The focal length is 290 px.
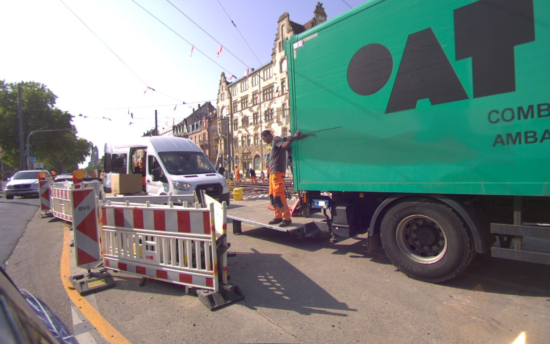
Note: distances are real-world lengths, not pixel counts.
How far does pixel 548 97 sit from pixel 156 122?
3640 cm

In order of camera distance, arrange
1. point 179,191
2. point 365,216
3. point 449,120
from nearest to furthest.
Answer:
1. point 449,120
2. point 365,216
3. point 179,191

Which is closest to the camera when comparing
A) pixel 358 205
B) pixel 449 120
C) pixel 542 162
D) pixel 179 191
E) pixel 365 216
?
pixel 542 162

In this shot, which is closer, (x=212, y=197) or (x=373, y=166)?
(x=373, y=166)

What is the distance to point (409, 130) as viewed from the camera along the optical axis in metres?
3.47

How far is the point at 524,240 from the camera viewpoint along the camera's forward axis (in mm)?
2817

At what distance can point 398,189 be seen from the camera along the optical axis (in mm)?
3596

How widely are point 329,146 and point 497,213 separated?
2.23 m

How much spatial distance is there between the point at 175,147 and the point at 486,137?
8769mm

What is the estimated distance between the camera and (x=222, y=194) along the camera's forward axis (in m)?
8.89

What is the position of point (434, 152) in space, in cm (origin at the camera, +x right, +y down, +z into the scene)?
(187, -20, 327)

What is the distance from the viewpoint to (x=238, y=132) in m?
57.5

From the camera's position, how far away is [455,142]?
313 cm

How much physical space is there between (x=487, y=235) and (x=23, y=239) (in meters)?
9.92

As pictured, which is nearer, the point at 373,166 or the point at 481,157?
the point at 481,157

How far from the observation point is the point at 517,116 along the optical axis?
9.03ft

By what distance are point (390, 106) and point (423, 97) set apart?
381 millimetres

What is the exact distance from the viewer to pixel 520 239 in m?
2.83

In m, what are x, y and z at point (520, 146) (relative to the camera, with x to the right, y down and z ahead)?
(2.39, -0.23, 2.73)

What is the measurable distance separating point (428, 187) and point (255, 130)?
163 feet

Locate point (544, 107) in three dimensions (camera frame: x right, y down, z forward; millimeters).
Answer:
(2508, -565, 2620)

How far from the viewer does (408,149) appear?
350 cm

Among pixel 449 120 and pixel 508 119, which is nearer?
pixel 508 119
